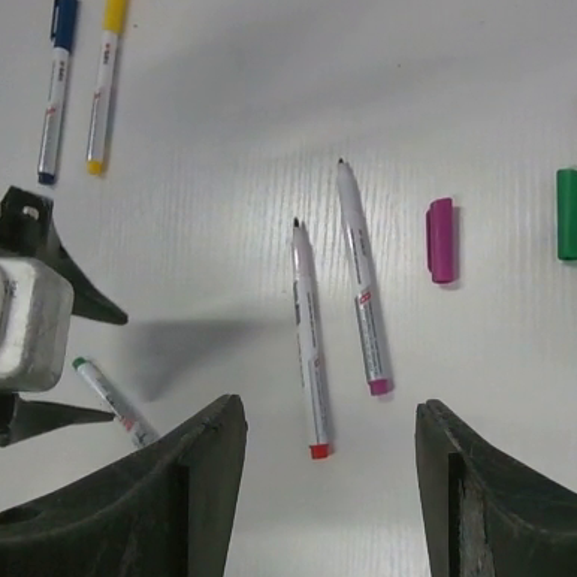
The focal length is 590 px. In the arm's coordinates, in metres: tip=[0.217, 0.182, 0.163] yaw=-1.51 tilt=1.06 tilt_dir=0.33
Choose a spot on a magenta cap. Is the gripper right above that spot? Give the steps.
Magenta cap: pixel (441, 238)
Going straight down, the gripper lands at: (480, 407)
Error right in the image ~ -0.015 m
Error up in the image ~ 0.084 m
Image right, in the arm's axes = (cos(yaw), sin(yaw)) = (cos(-1.51), sin(-1.51)) = (0.061, -0.998)
Image up, in the arm's axes = (-sin(yaw), cos(yaw)) = (0.998, 0.061)
Move = error right * image right + error up * image up = -0.015 * (0.061, -0.998) + 0.084 * (0.998, 0.061) = (0.083, 0.020) m
Target = tip + move = (0.217, 0.182) + (0.083, 0.020) = (0.300, 0.202) m
Length of the move = sqrt(0.083**2 + 0.020**2) = 0.085 m
Lined up (within 0.02 m)? 0.085 >= 0.02, so no
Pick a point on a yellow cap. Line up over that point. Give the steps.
Yellow cap: pixel (117, 29)
Going straight down, the gripper lands at: (480, 407)
Error right in the image ~ -0.242 m
Error up in the image ~ 0.260 m
Image right, in the arm's axes = (cos(yaw), sin(yaw)) = (cos(-1.51), sin(-1.51)) = (0.061, -0.998)
Image up, in the arm's axes = (-sin(yaw), cos(yaw)) = (0.998, 0.061)
Move = error right * image right + error up * image up = -0.242 * (0.061, -0.998) + 0.260 * (0.998, 0.061) = (0.245, 0.257) m
Target = tip + move = (0.217, 0.182) + (0.245, 0.257) = (0.462, 0.439) m
Length of the move = sqrt(0.245**2 + 0.257**2) = 0.355 m
Lined up already (within 0.02 m)? 0.355 >= 0.02, so no
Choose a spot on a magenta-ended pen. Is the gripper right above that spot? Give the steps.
Magenta-ended pen: pixel (352, 210)
Going straight down, the gripper lands at: (480, 407)
Error right in the image ~ -0.067 m
Error up in the image ~ 0.107 m
Image right, in the arm's axes = (cos(yaw), sin(yaw)) = (cos(-1.51), sin(-1.51)) = (0.061, -0.998)
Image up, in the arm's axes = (-sin(yaw), cos(yaw)) = (0.998, 0.061)
Move = error right * image right + error up * image up = -0.067 * (0.061, -0.998) + 0.107 * (0.998, 0.061) = (0.103, 0.073) m
Target = tip + move = (0.217, 0.182) + (0.103, 0.073) = (0.320, 0.255) m
Length of the move = sqrt(0.103**2 + 0.073**2) = 0.126 m
Lined up (within 0.02 m)? 0.126 >= 0.02, so no
